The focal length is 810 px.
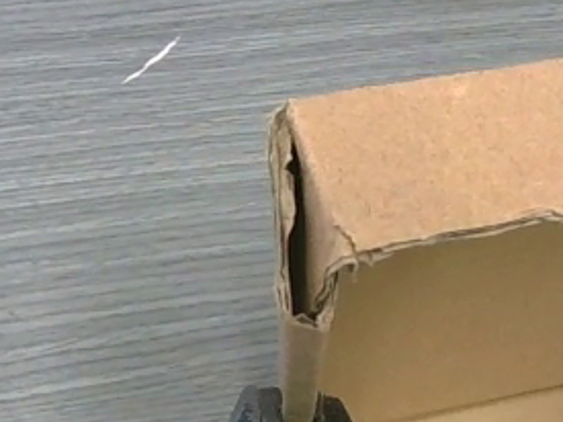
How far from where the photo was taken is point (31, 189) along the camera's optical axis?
259mm

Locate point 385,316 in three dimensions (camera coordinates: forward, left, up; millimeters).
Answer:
(167, -22, -22)

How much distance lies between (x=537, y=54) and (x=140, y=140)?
5.49 inches

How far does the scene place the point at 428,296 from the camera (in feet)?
0.534

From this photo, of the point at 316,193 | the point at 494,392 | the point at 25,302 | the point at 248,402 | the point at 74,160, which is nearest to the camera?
the point at 316,193

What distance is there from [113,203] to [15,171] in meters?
0.034

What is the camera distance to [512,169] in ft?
0.347

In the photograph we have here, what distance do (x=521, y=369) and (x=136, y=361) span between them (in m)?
0.108

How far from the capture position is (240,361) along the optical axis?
0.757 feet

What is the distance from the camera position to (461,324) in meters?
0.177

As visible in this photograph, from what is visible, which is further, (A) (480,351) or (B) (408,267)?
(A) (480,351)

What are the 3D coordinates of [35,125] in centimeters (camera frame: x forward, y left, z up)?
(27.0, 7.9, 2.7)

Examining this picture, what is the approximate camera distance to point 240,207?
0.255m

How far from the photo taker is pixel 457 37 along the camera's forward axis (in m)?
0.288

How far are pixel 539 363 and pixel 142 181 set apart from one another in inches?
5.25

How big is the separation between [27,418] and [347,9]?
0.175 meters

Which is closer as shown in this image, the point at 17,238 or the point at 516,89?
the point at 516,89

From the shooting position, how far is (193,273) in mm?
244

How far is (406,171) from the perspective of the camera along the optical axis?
0.344 feet

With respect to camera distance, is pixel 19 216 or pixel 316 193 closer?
pixel 316 193

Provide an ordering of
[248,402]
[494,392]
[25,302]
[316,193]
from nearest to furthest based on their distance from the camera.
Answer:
[316,193]
[248,402]
[494,392]
[25,302]

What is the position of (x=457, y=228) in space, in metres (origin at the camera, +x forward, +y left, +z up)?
(0.100, -0.022, -0.002)

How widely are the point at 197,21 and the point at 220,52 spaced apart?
16mm
